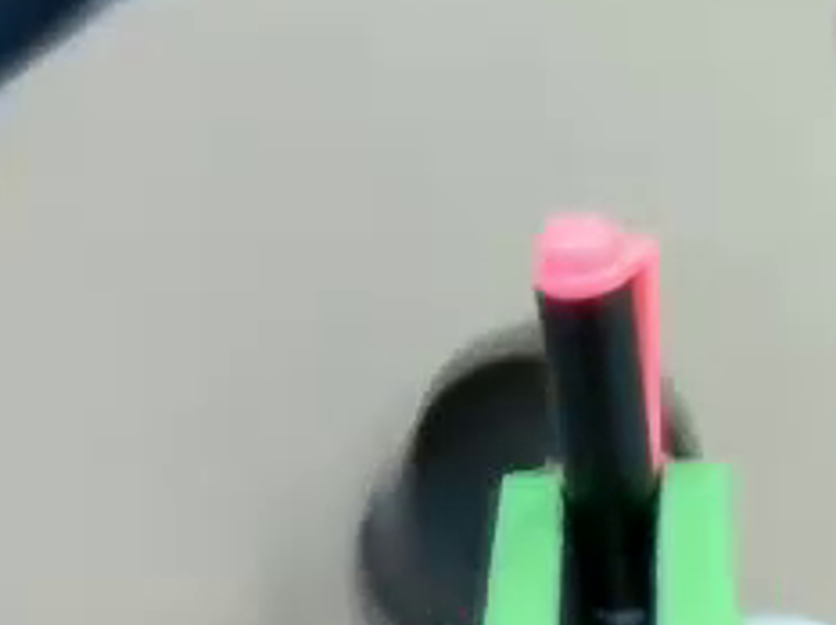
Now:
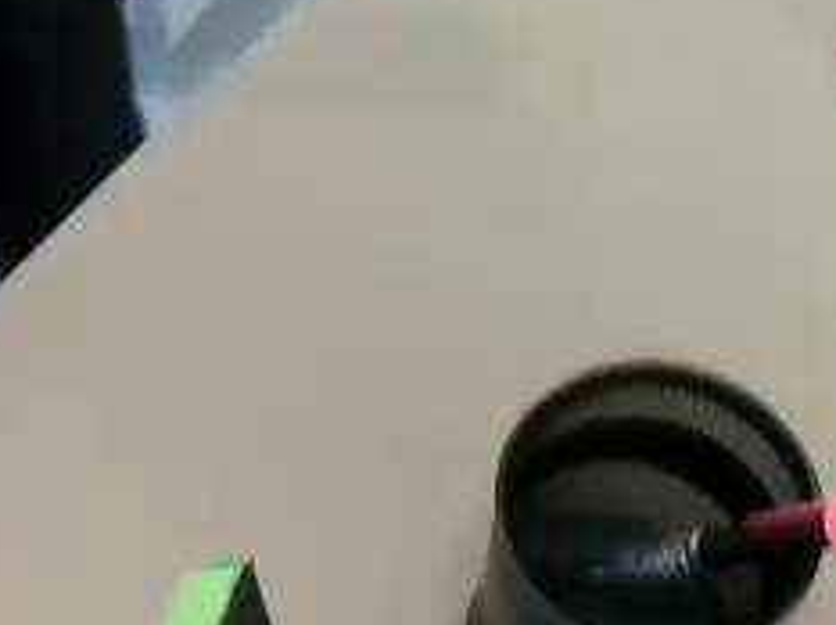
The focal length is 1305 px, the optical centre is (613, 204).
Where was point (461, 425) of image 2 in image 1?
[400, 305]
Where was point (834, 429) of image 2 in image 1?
[735, 383]
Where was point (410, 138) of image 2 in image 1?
[414, 16]
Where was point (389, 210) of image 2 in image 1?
[379, 83]
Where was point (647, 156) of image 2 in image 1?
[630, 83]
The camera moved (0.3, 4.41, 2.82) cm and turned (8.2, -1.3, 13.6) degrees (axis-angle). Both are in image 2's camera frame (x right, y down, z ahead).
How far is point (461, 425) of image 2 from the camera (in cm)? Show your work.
Same point in image 1: (400, 305)
Lens distortion: small
Without the rotation = (400, 305) rotated by (-8.2, 1.3, -13.6) degrees = (478, 539)
Shift in y = 539 - 425 = 114 px
Pixels from centre = 539 - 204 = 335 px
Depth = (focal length · move down - pixels from centre · move ahead) / shift = (1305 · 4.41 - 335 · 2.82) / 114 = (5755.05 - 944.7) / 114 = 4810.35 / 114 = 42.2 cm
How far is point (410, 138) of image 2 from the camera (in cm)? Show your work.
Same point in image 1: (414, 16)
Lens distortion: small
Without the rotation = (414, 16) rotated by (-8.2, 1.3, -13.6) degrees = (429, 250)
Shift in y = 250 - 138 = 112 px
Pixels from centre = 250 - 204 = 46 px
Depth = (focal length · move down - pixels from centre · move ahead) / shift = (1305 · 4.41 - 46 · 2.82) / 112 = (5755.05 - 129.72) / 112 = 5625.33 / 112 = 50.2 cm
